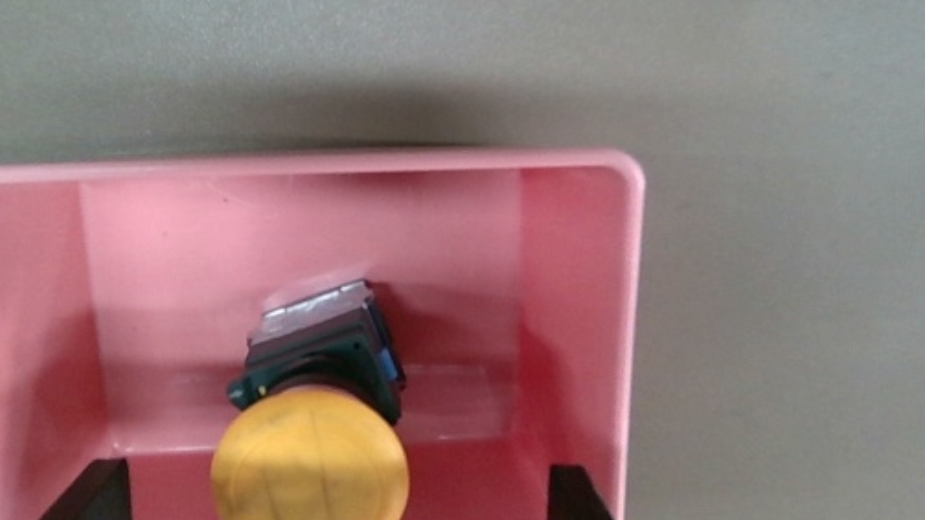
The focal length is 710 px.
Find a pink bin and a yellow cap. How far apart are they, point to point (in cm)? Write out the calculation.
Pink bin: pixel (87, 298), depth ≈ 20.3 cm
Yellow cap: pixel (308, 467), depth ≈ 13.5 cm
Offset across the image ≈ 7.6 cm
Depth offset = 20.3 - 13.5 = 6.8 cm
Total distance = sqrt(offset across the image^2 + depth offset^2) = sqrt(7.6^2 + 6.8^2) = 10.2 cm
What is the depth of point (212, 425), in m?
0.218
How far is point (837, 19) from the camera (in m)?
0.202
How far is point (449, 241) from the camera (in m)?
0.208
